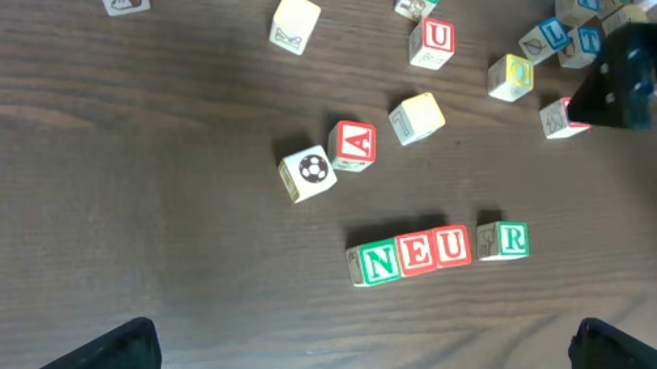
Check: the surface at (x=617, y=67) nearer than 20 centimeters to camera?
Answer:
no
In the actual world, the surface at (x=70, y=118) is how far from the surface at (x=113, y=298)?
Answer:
~12.6 centimeters
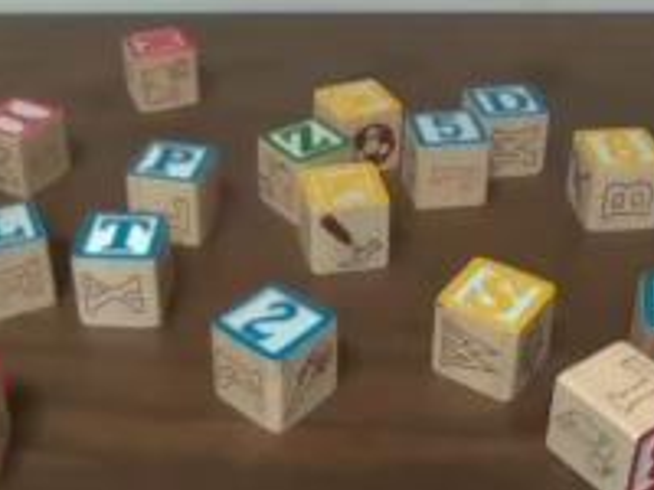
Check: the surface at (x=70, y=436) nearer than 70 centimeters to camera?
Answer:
yes
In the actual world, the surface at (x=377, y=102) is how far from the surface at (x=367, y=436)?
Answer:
~16.9 centimeters
